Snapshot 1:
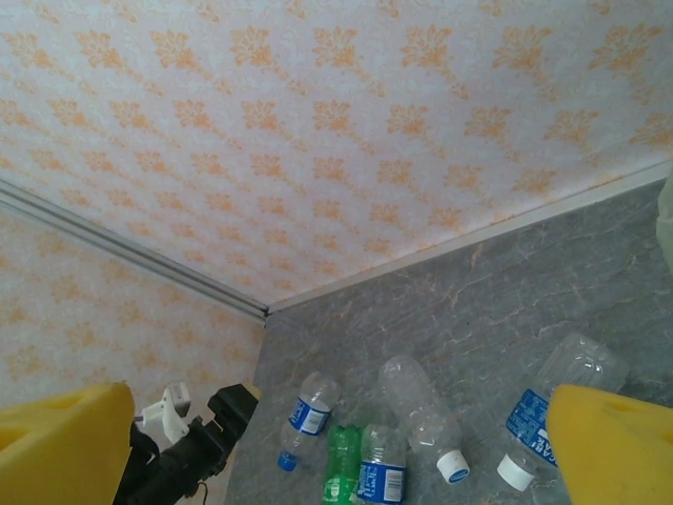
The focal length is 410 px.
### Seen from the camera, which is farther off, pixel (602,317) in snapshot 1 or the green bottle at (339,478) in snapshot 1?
The green bottle at (339,478) in snapshot 1.

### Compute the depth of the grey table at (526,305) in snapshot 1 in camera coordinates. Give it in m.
Roughly 0.520 m.

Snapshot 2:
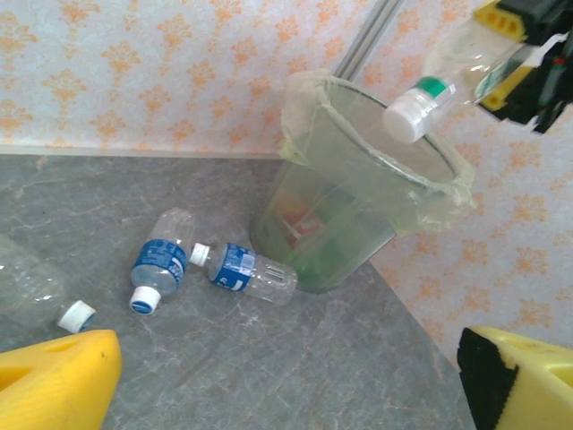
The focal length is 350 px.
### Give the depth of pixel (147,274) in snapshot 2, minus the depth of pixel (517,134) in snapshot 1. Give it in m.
-0.065 m.

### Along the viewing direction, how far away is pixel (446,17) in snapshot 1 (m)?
Roughly 0.394 m.

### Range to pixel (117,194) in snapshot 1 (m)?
Roughly 0.724 m.

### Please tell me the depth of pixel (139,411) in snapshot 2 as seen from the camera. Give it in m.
Roughly 0.368 m.

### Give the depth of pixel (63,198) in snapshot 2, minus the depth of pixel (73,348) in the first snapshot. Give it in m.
-0.239 m.

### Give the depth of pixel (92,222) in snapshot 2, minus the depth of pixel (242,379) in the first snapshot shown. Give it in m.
-0.460 m.

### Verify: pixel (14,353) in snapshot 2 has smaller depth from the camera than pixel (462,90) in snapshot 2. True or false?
True.

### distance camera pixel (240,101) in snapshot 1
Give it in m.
Roughly 0.517 m.

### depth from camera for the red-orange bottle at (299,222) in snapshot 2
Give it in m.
Roughly 0.540 m.

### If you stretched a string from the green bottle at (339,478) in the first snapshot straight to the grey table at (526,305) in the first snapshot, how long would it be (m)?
Roughly 0.331 m.

